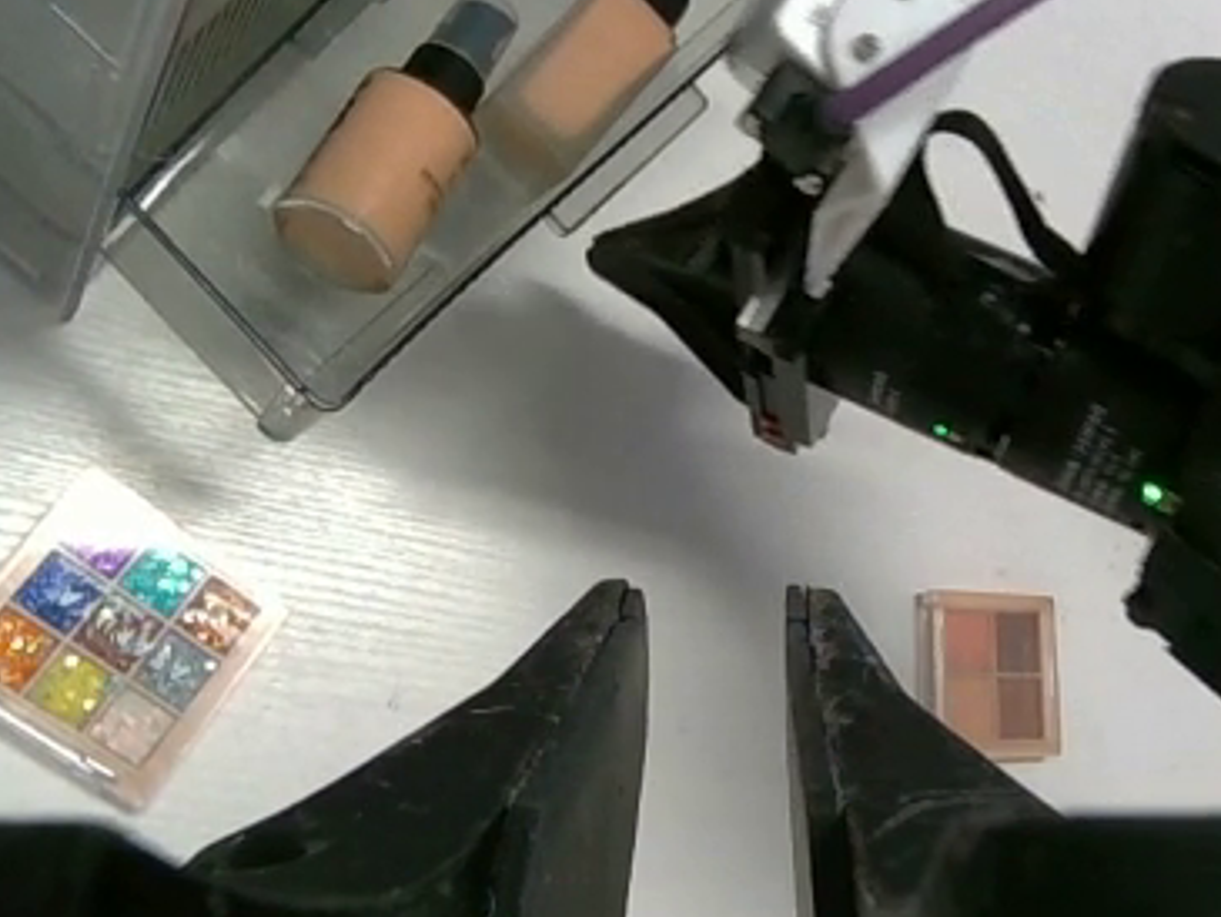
> If the image were mistakenly rotated a full 360 degrees, which side of centre would the colourful glitter eyeshadow palette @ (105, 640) land on, left or right?
left
> After spinning the image half a turn, is the colourful glitter eyeshadow palette on the left-hand side?
no
